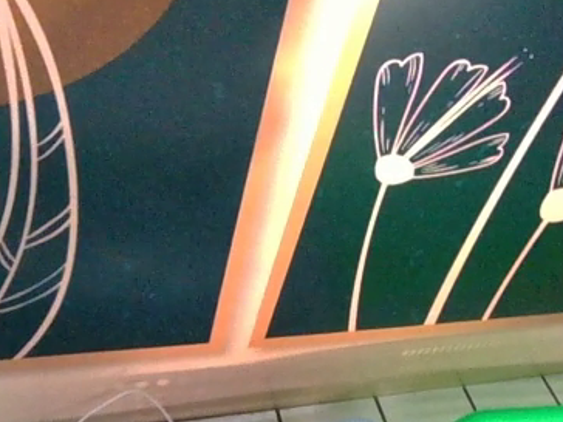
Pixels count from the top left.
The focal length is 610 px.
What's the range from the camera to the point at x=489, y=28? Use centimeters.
Around 31.6 cm.
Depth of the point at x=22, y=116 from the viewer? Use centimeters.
Around 28.2 cm.
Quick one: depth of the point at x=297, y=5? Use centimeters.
Around 28.1 cm.
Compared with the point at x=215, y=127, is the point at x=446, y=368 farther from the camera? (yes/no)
Yes.
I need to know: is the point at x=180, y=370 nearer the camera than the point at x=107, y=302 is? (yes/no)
No.
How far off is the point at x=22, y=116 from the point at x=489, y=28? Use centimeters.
Around 23.0 cm.
